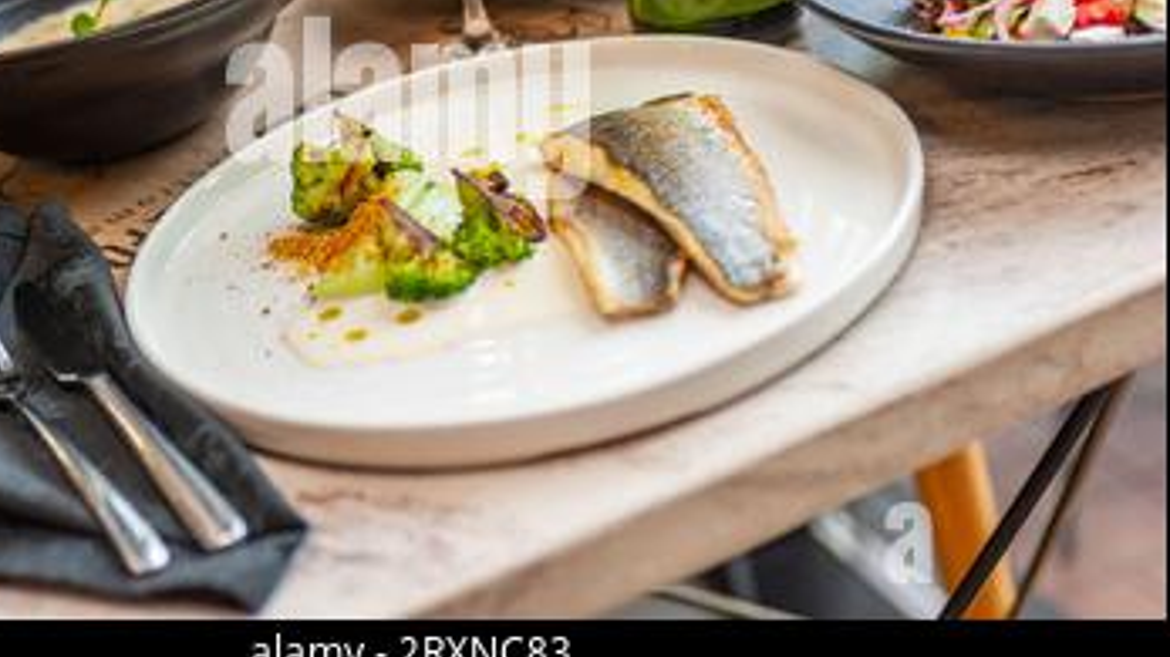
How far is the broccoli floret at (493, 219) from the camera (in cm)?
85.1
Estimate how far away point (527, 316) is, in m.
0.814
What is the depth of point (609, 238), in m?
0.801
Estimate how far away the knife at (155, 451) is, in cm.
77.5
